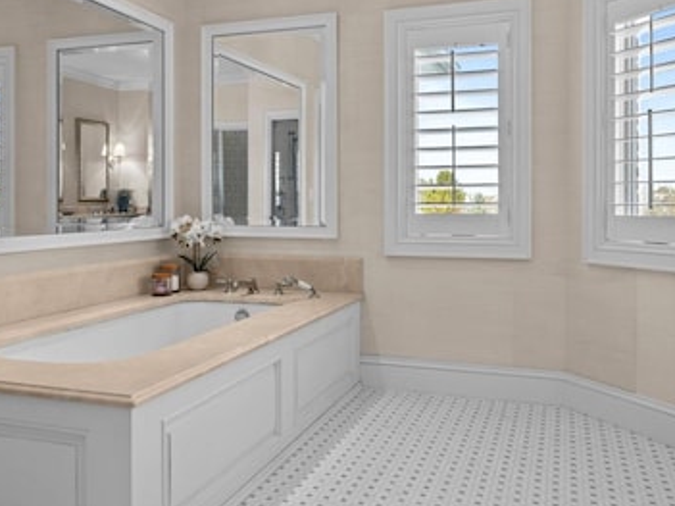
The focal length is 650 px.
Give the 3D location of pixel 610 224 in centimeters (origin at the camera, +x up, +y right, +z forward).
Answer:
(14, 132, 311)

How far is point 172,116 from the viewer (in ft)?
12.8

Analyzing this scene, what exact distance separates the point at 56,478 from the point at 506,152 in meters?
2.58

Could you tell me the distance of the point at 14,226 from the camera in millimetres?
2836

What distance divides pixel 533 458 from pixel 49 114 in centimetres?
265

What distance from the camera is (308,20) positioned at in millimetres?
3714

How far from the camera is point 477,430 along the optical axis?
3.09 meters

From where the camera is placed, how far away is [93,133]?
329 centimetres

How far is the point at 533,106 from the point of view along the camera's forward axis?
3360mm

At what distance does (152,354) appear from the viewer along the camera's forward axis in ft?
7.38

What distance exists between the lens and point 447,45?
3.49 m

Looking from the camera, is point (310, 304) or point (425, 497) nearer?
point (425, 497)

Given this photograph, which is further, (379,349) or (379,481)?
(379,349)

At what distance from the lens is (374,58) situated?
3.61 m

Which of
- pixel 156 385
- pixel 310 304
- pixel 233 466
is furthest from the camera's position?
pixel 310 304

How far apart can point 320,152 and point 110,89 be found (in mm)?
1205

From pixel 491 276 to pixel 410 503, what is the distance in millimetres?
1497

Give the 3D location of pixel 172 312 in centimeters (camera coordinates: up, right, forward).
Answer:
(-32, -91, 361)

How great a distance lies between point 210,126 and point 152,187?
54cm

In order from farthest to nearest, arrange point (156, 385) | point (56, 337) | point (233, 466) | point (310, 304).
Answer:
point (310, 304)
point (56, 337)
point (233, 466)
point (156, 385)

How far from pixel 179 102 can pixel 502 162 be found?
6.62 ft

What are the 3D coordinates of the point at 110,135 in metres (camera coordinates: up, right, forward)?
(0.63, -1.22, 3.44)

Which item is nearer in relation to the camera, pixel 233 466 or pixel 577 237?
pixel 233 466
